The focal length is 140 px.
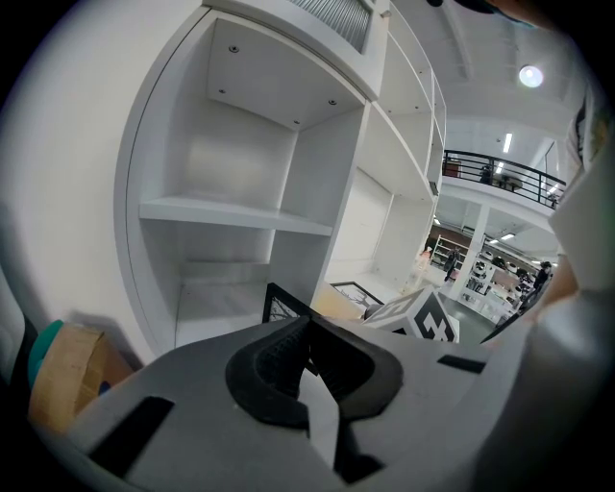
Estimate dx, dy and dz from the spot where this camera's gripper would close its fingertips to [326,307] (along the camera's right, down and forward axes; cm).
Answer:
(3.4, 10.1, 22.8)

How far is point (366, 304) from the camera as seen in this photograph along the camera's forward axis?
18.33 inches

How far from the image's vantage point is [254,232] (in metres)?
0.408

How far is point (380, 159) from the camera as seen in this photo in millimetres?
408

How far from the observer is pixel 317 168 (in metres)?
0.282

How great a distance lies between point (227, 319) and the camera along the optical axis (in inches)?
10.81

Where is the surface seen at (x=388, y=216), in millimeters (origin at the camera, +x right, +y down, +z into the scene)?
(488, -175, 815)

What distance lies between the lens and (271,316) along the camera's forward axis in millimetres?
272

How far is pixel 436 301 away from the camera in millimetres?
100

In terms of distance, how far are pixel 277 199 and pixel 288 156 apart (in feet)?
0.434

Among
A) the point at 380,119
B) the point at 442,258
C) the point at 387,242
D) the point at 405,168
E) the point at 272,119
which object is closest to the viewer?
the point at 380,119

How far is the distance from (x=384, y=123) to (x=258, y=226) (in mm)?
326

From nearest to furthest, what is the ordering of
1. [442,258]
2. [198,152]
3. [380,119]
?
[380,119] → [198,152] → [442,258]

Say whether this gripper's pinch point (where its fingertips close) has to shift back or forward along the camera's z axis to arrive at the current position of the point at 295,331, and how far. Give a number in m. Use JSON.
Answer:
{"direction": "back", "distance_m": 0.026}

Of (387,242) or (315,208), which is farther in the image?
(387,242)

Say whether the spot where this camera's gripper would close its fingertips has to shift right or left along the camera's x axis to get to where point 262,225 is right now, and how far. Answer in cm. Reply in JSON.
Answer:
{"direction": "left", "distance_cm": 6.4}

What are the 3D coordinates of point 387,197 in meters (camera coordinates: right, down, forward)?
(0.459, -0.279, 0.764)

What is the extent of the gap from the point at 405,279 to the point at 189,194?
0.939m

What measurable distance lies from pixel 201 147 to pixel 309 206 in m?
0.297

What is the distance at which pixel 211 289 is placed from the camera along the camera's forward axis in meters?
0.342

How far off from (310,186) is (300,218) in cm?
9.4

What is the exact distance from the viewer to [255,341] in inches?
2.56

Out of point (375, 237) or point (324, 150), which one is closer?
point (324, 150)

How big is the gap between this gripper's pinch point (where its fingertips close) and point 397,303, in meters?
0.081

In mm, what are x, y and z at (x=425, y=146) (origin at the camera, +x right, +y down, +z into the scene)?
(446, -380, 403)

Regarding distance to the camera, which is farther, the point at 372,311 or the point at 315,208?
the point at 315,208

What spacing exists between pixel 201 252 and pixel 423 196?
92.7 cm
